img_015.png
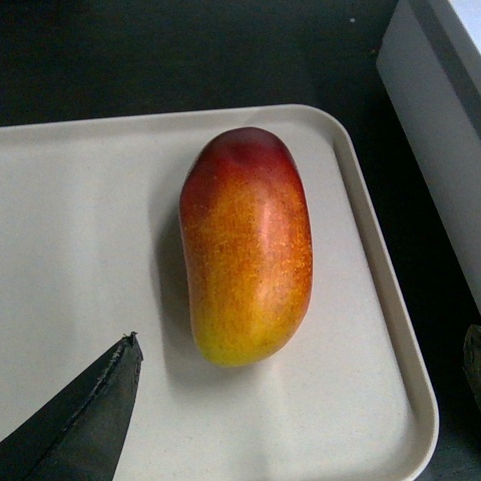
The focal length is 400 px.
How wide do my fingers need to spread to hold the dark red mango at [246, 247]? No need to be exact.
55 millimeters.
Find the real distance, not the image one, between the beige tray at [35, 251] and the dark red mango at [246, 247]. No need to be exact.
126 millimeters.
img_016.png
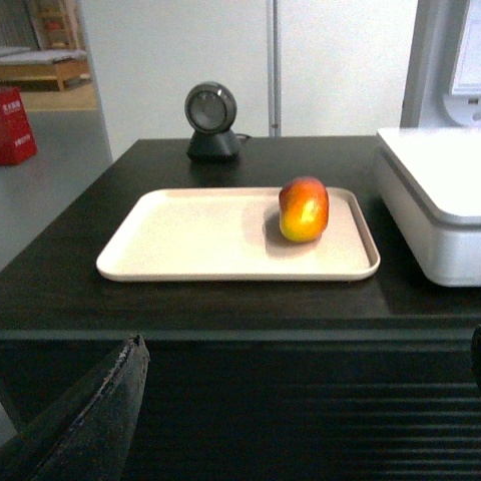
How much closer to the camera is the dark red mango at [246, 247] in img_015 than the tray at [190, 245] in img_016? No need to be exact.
316 millimeters.
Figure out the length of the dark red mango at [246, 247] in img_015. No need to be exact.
107 millimeters.
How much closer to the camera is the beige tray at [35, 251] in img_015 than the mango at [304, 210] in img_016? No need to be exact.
237 millimeters.
